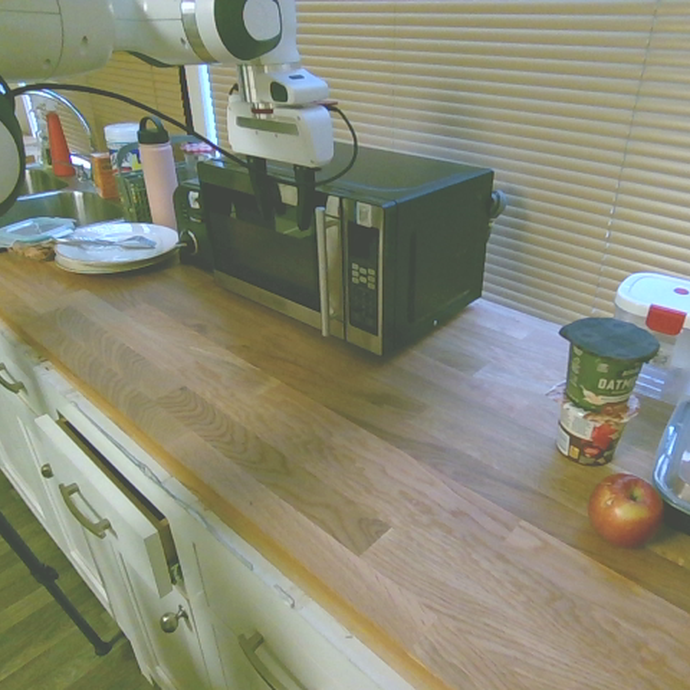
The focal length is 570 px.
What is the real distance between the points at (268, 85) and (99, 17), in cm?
28.0
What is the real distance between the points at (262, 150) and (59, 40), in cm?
37.2
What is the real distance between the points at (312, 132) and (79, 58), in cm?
30.5
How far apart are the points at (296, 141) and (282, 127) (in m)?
0.034
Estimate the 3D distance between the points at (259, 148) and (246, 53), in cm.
17.0
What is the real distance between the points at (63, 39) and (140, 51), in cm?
24.7
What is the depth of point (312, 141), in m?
0.732
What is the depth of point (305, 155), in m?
0.755
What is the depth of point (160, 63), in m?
0.710
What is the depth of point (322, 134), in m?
0.739
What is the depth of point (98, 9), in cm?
46.5
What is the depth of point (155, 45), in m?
0.671
